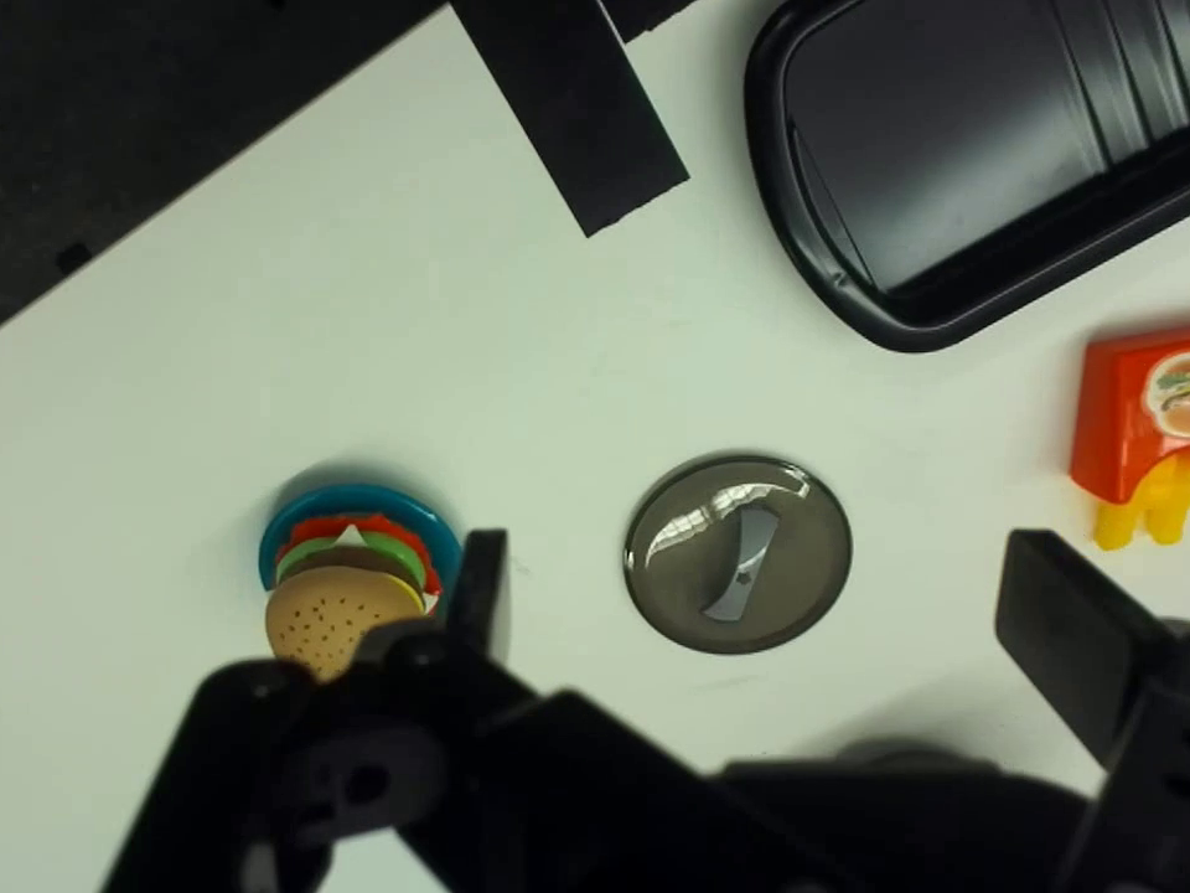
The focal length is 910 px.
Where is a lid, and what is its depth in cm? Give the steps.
Location: (741, 547)
Edge pixels: (624, 555), (850, 555)
Size in the image = 850 - 624 = 226 px
Physical size ≈ 11.3 cm
Distance = focal length × physical size / size in the image = 910 × 11.3 / 226 = 45.5 cm
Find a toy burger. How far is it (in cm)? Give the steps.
Location: (361, 553)
Edge pixels: (265, 617), (438, 517)
Size in the image = √((438 - 265)² + (617 - 517)²) = 200 px
Physical size ≈ 8.9 cm
Distance = focal length × physical size / size in the image = 910 × 8.9 / 200 = 40.5 cm
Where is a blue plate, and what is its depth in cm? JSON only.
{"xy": [350, 497], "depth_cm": 42.4}
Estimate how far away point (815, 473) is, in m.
0.438
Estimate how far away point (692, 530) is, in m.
0.445
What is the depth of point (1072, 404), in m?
0.423
